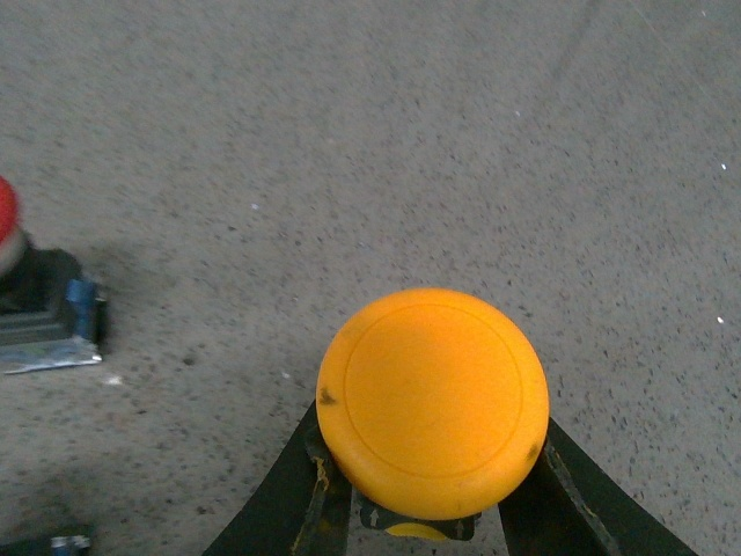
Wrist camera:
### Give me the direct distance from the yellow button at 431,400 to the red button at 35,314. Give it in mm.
131

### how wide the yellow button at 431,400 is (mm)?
37

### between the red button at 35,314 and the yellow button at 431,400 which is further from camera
red button

